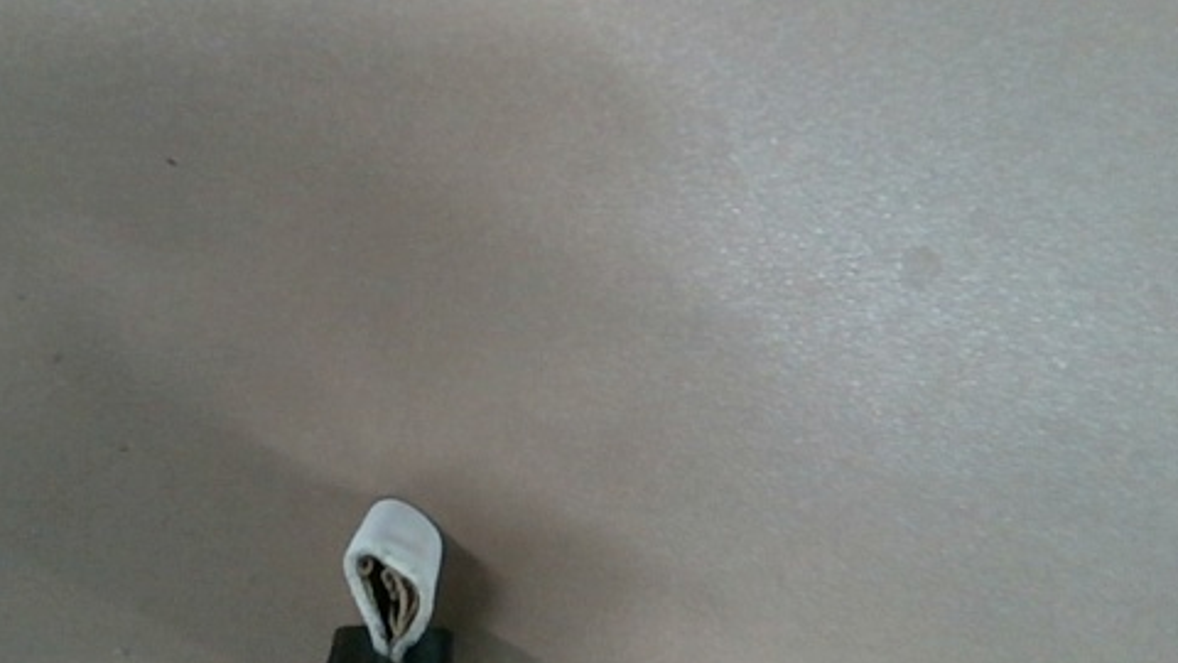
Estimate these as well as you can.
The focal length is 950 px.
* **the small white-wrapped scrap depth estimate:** 15 centimeters.
